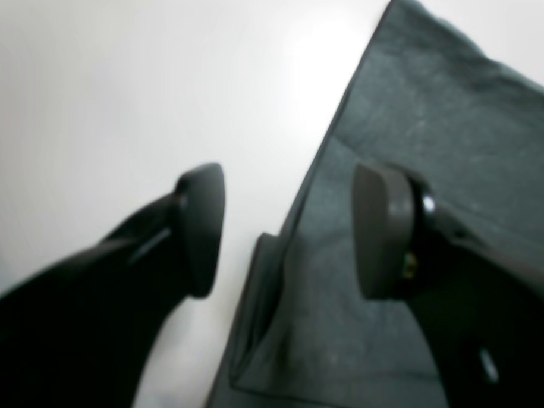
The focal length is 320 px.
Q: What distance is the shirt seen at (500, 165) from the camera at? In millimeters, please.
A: Looks like 184mm.
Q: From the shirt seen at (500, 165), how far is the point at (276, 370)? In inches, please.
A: About 6.8in.
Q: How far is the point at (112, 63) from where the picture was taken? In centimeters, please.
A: 18.1cm or so.
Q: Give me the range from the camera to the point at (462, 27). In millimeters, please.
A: 186mm, roughly.
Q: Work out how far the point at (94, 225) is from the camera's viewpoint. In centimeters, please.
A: Roughly 17.8cm.
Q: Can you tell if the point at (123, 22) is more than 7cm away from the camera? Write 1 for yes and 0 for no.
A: 1
